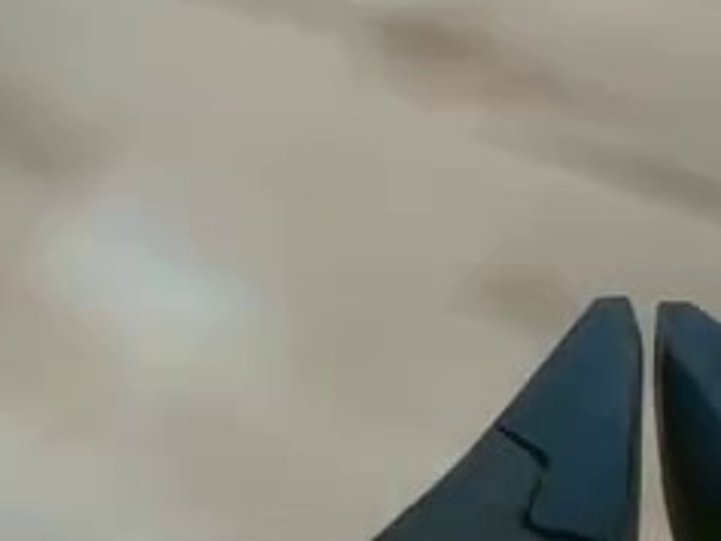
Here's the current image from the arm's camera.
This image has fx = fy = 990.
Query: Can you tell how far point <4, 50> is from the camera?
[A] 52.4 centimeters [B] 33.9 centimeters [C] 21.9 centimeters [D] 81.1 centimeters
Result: [B]
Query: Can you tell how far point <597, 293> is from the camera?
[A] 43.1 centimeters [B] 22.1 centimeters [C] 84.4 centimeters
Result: [B]
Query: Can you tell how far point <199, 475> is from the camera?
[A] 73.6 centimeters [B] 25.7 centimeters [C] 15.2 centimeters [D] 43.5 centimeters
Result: [B]
